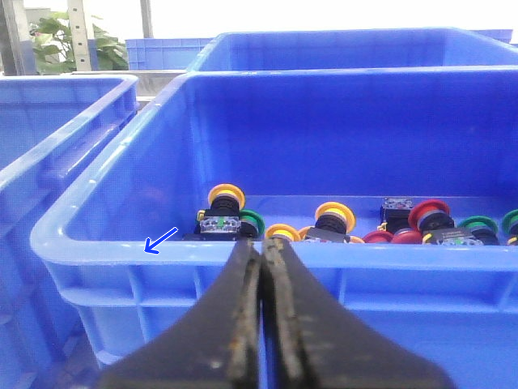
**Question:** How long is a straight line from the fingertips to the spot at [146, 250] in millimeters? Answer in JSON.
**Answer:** {"value_mm": 76}

